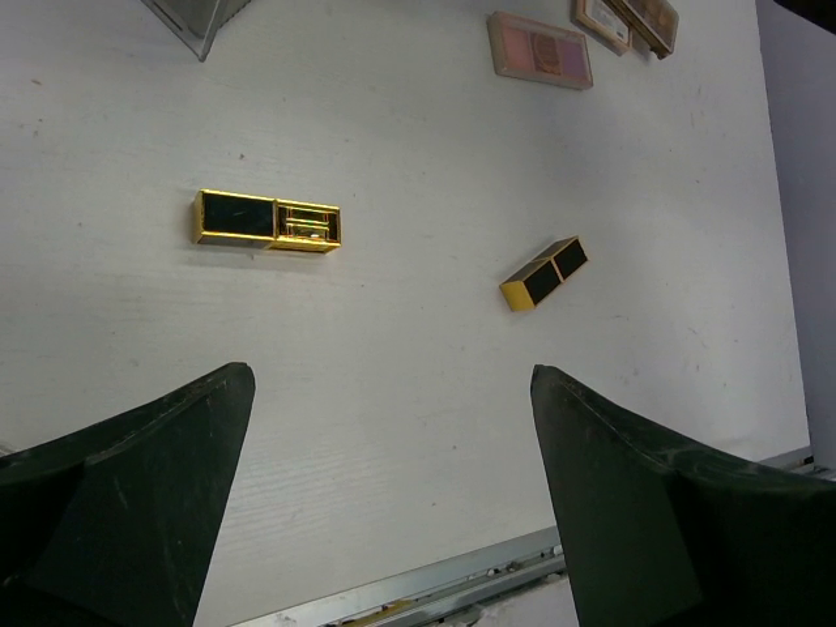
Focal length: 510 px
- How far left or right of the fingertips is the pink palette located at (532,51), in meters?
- 0.101 m right, roughly.
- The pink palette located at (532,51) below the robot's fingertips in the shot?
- No.
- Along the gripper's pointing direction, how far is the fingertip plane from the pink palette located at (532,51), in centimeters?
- That'd be 33.8 cm.
